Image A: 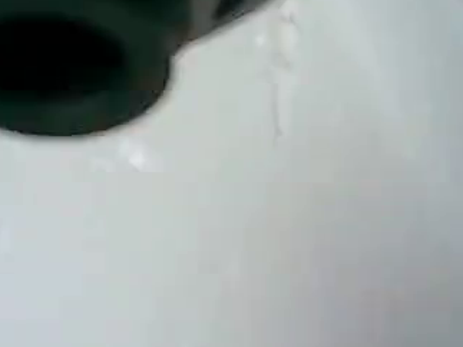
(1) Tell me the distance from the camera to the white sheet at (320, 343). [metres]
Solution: The camera is 0.244 metres from the white sheet at (320, 343).
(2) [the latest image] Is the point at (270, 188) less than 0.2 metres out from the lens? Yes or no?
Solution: No
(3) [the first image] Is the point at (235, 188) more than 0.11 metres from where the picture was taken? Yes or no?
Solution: Yes
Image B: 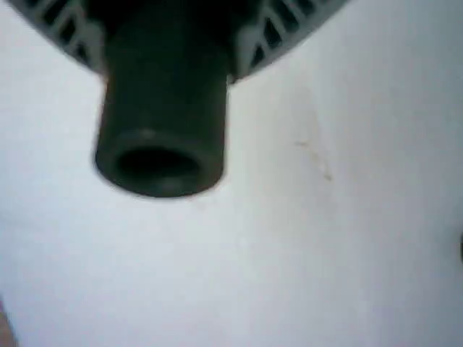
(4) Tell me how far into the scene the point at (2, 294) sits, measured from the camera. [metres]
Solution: 0.252 metres or so.
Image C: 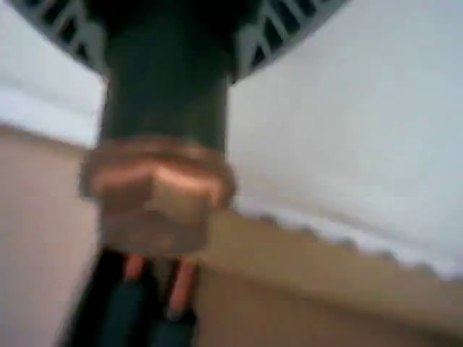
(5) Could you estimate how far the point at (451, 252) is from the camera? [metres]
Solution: About 0.236 metres from the camera.
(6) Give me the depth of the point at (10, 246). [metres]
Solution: Depth: 0.242 metres.
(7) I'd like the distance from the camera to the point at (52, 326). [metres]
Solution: 0.224 metres or so.
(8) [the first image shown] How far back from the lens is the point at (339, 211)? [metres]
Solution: Looks like 0.243 metres.
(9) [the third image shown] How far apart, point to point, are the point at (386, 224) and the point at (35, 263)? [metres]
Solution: It's about 0.260 metres.
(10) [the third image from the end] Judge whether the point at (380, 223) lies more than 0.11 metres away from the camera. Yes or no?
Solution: Yes
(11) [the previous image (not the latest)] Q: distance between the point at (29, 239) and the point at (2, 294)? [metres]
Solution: That's roughly 0.046 metres.
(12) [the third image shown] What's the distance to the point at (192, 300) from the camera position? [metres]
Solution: That's 0.225 metres.
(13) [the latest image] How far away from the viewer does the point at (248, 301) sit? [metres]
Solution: Its depth is about 0.224 metres.
